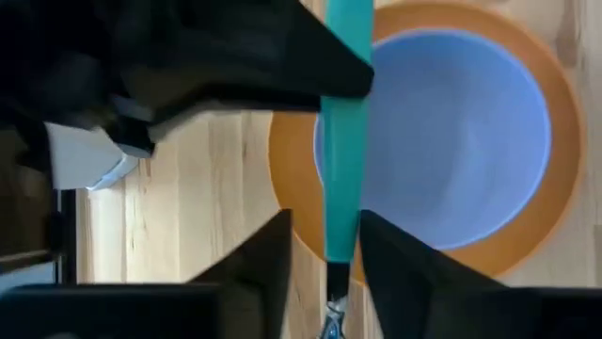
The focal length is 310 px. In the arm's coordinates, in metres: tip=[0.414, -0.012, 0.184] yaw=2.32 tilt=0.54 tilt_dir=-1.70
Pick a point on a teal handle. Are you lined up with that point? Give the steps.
Teal handle: pixel (341, 165)
Going straight down, the gripper lands at: (331, 225)
Error right in the picture ≈ 0.005 m
Error up in the picture ≈ 0.021 m
Picture right, in the arm's axes = (cos(yaw), sin(yaw)) = (cos(2.32), sin(2.32)) = (-0.681, 0.732)
Picture up, in the arm's axes = (-sin(yaw), cos(yaw)) = (-0.732, -0.681)
Move = error right · picture right + error up · picture up = 0.005 · (-0.681, 0.732) + 0.021 · (-0.732, -0.681) = (-0.019, -0.011) m
Goal = tip + move = (0.414, -0.012) + (-0.019, -0.011) = (0.395, -0.023) m
Distance to move = √((-0.019)² + (-0.011)²) = 0.022 m
Lined up (within 0.02 m)? 0.022 ≥ 0.02, so no
